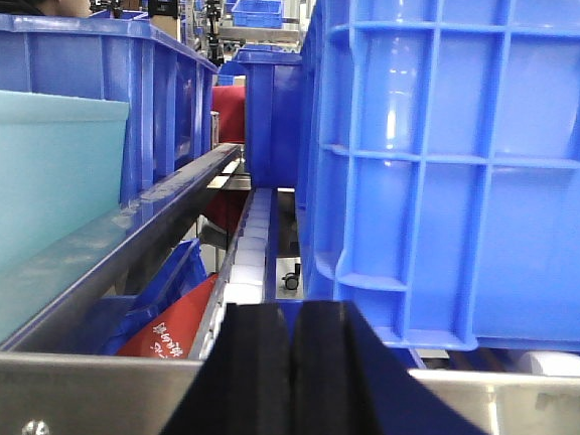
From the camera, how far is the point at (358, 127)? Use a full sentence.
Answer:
The distance between the lens and the point at (358, 127) is 21.1 centimeters.
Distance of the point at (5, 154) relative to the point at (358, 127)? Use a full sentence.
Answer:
The real-world distance between the point at (358, 127) and the point at (5, 154) is approximately 19.8 centimeters.
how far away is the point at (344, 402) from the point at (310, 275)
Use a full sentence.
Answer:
In the real scene, the point at (310, 275) and the point at (344, 402) are separated by 19.3 centimeters, point to point.
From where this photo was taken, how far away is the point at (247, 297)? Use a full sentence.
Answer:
From the viewpoint of this photo, the point at (247, 297) is 33.4 centimeters away.
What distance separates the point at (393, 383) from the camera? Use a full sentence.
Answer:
From where the picture was taken, the point at (393, 383) is about 8.0 centimeters away.
